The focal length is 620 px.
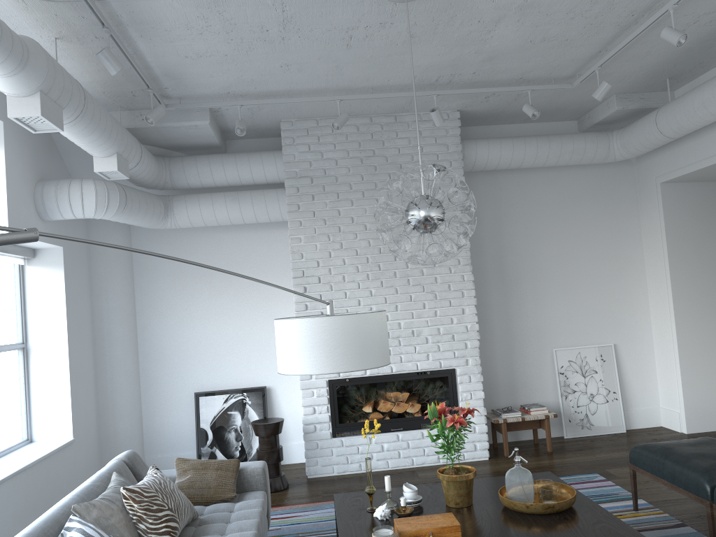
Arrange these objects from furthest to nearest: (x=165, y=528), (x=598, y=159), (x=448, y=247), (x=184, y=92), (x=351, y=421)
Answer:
(x=598, y=159), (x=351, y=421), (x=184, y=92), (x=448, y=247), (x=165, y=528)

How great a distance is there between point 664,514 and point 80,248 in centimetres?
502

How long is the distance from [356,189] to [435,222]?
259 cm

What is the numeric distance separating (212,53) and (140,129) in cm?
137

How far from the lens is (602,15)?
158 inches

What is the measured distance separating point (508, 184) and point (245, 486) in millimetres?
4055

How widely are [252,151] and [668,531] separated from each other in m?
4.72

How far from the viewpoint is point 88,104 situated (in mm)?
3750

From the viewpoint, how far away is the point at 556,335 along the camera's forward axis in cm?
633

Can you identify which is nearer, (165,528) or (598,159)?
(165,528)

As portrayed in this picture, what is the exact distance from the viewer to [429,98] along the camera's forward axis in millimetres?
5400

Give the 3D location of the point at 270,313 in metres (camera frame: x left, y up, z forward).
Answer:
(0.86, -0.44, 6.11)

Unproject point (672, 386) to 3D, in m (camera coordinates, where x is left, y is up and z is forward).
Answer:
(-3.11, -1.16, 6.12)

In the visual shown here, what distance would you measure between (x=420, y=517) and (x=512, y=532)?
1.39 feet

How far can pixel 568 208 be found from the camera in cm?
642

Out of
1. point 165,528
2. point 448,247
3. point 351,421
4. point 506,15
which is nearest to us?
point 165,528

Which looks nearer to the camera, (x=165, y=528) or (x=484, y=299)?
(x=165, y=528)

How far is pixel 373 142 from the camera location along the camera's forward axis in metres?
5.69

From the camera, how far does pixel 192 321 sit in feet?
19.8

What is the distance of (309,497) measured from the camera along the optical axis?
4.92m

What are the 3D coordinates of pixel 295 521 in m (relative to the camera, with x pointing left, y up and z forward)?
(0.44, -1.78, 4.36)

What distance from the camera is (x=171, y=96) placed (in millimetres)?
4830

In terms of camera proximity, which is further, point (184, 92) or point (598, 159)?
point (598, 159)
